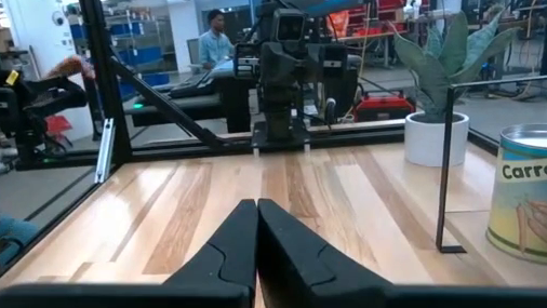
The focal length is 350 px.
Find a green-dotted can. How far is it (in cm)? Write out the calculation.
Pixel: (528, 205)
Edge pixels: (521, 257), (540, 125)
Span in pixels = √((540 − 521)² + (257 − 125)²) = 133 px
Physical span ≈ 11.3 cm
Distance from the camera = focal length × physical span / span in pixels = 350 × 11.3 / 133 = 29.7 cm
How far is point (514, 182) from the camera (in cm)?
28.2
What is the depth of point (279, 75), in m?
0.532
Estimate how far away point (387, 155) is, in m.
0.677
